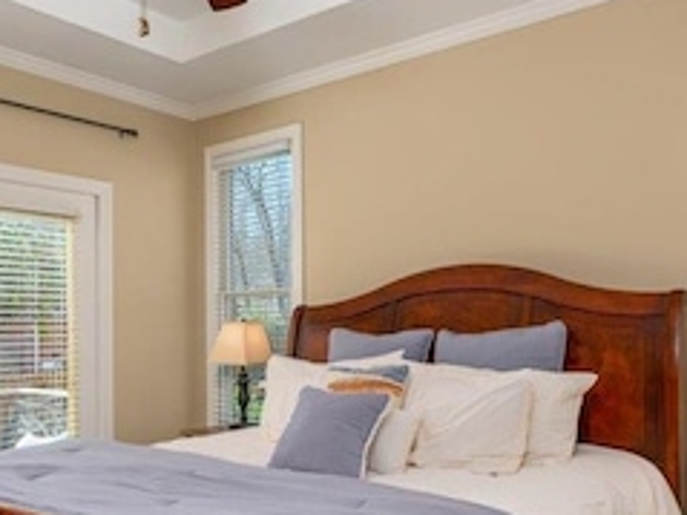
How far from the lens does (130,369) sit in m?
4.76

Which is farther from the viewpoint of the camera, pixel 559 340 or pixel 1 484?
pixel 559 340

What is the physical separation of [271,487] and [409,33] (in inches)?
108

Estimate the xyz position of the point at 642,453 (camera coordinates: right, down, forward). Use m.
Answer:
(1.20, 0.80, 3.02)

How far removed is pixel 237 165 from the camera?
16.7 ft

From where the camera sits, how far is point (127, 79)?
188 inches

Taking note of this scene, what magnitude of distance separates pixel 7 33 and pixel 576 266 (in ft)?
10.2

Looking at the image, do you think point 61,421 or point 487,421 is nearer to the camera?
point 487,421

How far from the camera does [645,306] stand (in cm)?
314

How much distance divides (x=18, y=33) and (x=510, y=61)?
2534mm

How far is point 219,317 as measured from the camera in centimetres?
509

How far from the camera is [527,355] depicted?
3205mm

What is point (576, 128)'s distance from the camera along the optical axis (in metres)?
3.59

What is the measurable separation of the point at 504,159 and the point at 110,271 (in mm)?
2470

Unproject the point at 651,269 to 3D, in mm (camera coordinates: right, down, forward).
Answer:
(1327, 67, 3318)

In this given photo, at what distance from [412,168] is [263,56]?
108cm

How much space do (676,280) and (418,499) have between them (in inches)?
72.0

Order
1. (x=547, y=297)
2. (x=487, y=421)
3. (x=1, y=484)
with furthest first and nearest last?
(x=547, y=297) > (x=487, y=421) > (x=1, y=484)

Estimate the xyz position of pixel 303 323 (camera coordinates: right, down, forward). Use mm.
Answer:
(-228, 397, 4335)

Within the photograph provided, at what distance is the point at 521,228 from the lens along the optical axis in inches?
147

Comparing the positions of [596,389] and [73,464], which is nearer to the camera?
[73,464]

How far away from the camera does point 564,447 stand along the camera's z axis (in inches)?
110

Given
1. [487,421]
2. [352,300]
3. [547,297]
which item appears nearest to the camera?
[487,421]
